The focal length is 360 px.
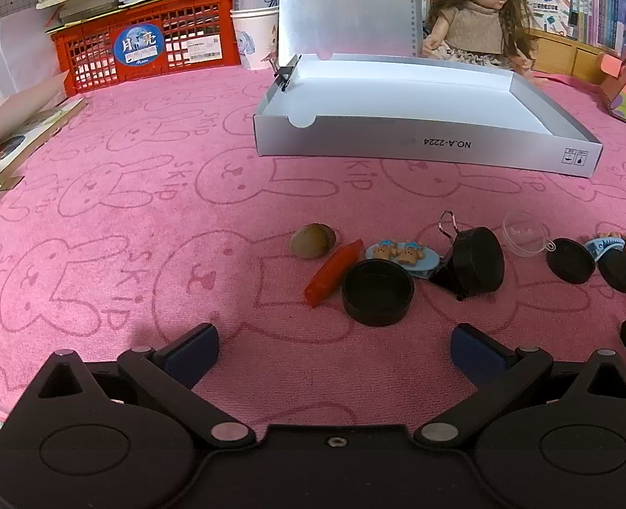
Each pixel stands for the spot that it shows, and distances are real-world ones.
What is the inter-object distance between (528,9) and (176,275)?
0.655m

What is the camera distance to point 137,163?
11.49 inches

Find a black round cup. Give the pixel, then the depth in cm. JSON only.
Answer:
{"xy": [377, 292], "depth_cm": 16.9}

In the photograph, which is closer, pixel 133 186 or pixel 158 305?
pixel 158 305

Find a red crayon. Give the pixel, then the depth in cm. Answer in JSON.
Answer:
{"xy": [333, 271], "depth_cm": 17.5}

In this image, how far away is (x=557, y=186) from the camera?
0.800 feet

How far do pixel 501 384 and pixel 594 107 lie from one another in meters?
0.623

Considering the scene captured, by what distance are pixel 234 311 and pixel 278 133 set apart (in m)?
0.152

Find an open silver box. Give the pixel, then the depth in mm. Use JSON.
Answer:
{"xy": [423, 143], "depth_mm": 257}

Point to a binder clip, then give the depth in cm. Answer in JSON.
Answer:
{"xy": [454, 280], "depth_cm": 17.1}

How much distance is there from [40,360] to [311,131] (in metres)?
0.242

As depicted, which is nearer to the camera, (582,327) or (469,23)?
(582,327)

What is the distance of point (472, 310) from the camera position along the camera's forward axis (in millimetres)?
167

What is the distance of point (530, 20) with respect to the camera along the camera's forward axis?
1.543ft

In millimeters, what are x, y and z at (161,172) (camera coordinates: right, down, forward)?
(-128, -67, 275)

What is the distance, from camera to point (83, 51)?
1.660ft

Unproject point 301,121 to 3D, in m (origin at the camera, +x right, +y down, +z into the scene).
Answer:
(-0.009, -0.100, 0.259)

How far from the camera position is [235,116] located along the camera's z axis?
0.352 m

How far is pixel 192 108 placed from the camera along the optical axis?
383 millimetres

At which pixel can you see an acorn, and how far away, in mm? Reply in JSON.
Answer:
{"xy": [313, 240], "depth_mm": 188}

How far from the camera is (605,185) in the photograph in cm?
25.0

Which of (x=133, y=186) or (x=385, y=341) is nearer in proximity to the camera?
(x=385, y=341)

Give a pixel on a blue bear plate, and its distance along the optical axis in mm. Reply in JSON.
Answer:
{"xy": [401, 253], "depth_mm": 182}
